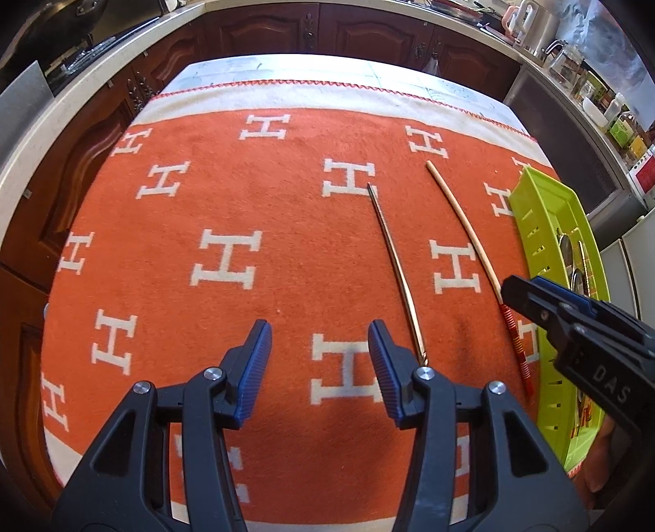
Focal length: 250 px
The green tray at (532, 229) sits 7.0 inches from the camera.
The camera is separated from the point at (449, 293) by 6.7 inches.
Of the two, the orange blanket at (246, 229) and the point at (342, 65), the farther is the point at (342, 65).
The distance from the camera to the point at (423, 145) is 9.3 inches.
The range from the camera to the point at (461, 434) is 4.9 inches.
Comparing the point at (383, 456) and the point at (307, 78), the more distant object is the point at (307, 78).
